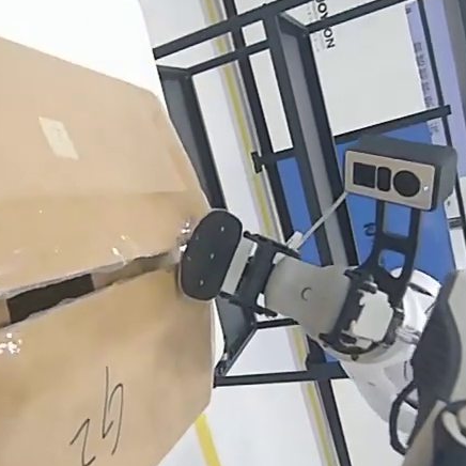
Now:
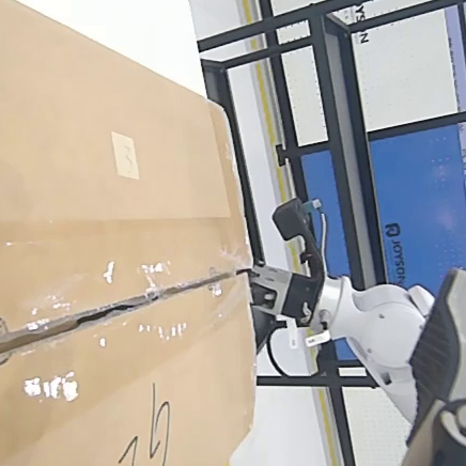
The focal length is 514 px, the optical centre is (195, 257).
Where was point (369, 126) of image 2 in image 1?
[336, 127]
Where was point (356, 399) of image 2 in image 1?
[344, 391]
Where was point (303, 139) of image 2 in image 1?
[276, 144]
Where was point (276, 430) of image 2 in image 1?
[265, 429]
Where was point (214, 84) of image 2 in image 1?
[178, 91]
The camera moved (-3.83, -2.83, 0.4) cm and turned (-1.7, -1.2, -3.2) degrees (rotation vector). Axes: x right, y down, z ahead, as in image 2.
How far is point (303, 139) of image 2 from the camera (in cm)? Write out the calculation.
Same point in image 1: (276, 144)
Lens distortion: small
Corrected for the turn = (276, 144) rotated by (1.7, 1.2, 3.2) degrees = (294, 133)
Parallax in x = 294 − 303 = -9 px, too small to triangulate
Depth ≈ 317.4 cm
